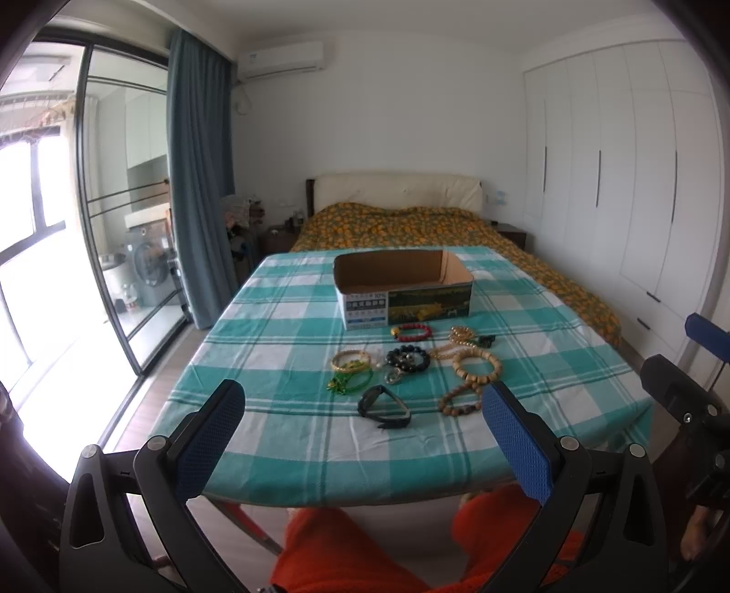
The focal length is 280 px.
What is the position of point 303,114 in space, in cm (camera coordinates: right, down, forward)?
(-57.5, -184.3, 228.5)

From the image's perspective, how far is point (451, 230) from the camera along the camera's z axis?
92.67 inches

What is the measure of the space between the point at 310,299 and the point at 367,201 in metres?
2.073

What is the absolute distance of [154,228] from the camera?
2.054 meters

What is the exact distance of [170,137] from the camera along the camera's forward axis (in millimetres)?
1338

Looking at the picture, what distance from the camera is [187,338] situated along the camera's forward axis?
73.76 inches

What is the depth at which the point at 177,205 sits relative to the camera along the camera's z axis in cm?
155.7

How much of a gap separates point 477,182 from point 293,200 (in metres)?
1.903

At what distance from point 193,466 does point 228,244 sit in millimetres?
2288

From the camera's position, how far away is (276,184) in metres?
2.610

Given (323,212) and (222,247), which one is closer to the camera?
(222,247)

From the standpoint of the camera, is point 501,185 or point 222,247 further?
point 501,185

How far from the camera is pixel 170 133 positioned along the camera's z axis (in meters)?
1.323

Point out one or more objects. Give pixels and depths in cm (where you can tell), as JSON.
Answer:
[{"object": "teal checked tablecloth", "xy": [282, 346], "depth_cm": 52.5}, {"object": "red bead bracelet", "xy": [411, 331]}, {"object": "dark bead bracelet", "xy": [407, 358]}, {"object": "orange patterned cover", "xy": [424, 224], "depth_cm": 238.2}, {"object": "blue curtain", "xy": [200, 159], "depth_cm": 161.4}, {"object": "black wristband", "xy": [383, 407], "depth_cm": 38.9}]

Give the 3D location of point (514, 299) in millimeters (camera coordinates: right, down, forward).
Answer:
(399, -9, 665)

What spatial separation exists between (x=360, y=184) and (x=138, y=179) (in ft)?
7.515

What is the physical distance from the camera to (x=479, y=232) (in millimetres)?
2324

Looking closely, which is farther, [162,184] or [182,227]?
[162,184]
